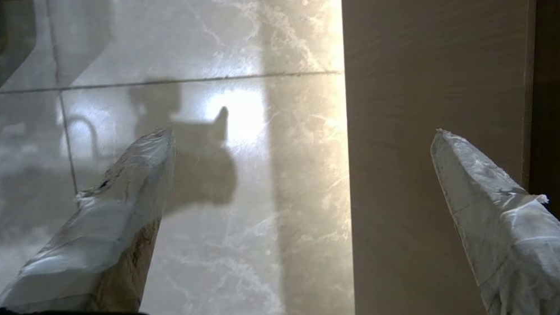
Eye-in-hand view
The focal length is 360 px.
Operator: Depth of the spot at (6, 105) minus depth of the drawer @ (419, 183), in inches?
Robot: approx. 9.5 inches
Operator: Distance from camera: which is greater, the spot at (182, 136) or the spot at (421, 173)?
Robot: the spot at (182, 136)
Operator: Depth-wise, the spot at (213, 251) or the spot at (366, 285): which comes first?
Robot: the spot at (366, 285)
Operator: whether the spot at (73, 168) is farther from the viewer than the spot at (299, 214)
Robot: no
